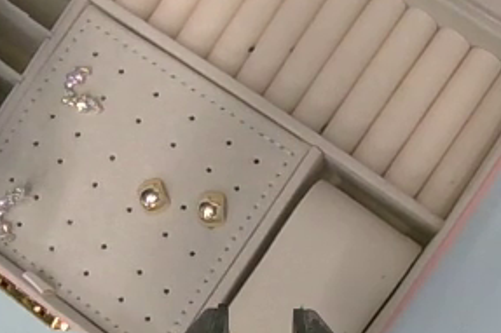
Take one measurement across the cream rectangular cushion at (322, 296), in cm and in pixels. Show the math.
Real span ≈ 4.1 cm
Opposite edges: (266, 257), (366, 327)
Span in the image = sqrt((366 - 266)^2 + (327 - 257)^2) = 122 px
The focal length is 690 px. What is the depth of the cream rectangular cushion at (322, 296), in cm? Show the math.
Distance = focal length * real span / span in the image = 690 * 4.1 / 122 = 23.2 cm
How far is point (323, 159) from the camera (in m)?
0.239
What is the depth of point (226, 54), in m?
0.253
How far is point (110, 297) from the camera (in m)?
0.244
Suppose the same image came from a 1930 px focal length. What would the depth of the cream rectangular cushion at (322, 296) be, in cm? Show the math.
Distance = focal length * real span / span in the image = 1930 * 4.1 / 122 = 64.9 cm
